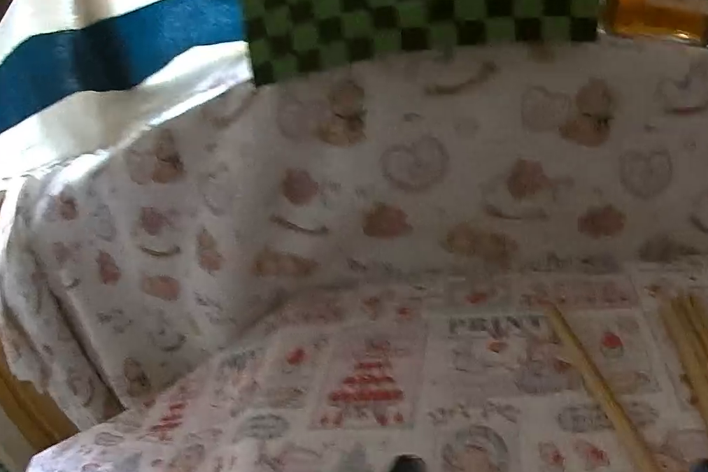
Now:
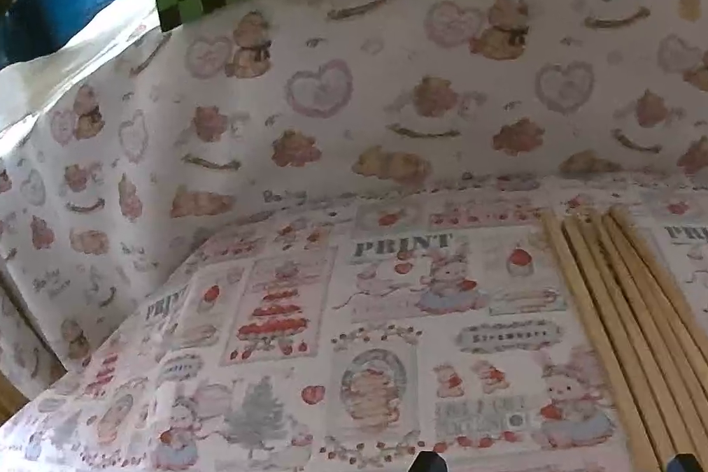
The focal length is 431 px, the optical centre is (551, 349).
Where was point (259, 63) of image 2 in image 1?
[352, 132]
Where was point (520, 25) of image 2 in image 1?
[604, 111]
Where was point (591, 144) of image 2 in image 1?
[669, 229]
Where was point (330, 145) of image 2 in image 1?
[422, 221]
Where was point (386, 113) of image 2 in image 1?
[478, 193]
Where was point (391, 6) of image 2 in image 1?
[485, 87]
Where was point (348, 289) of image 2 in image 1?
[444, 365]
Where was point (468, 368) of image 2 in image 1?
[569, 447]
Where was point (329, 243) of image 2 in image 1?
[420, 318]
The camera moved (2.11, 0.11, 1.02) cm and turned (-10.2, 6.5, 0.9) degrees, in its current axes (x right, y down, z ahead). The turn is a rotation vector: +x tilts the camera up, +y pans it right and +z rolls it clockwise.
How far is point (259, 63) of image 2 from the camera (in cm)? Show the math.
Match in image 1: (352, 132)
Lens distortion: too large to triangulate
Estimated depth ≈ 14.3 cm
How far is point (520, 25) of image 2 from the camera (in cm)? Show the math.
Match in image 1: (604, 111)
Lens distortion: too large to triangulate
Estimated depth ≈ 17.5 cm
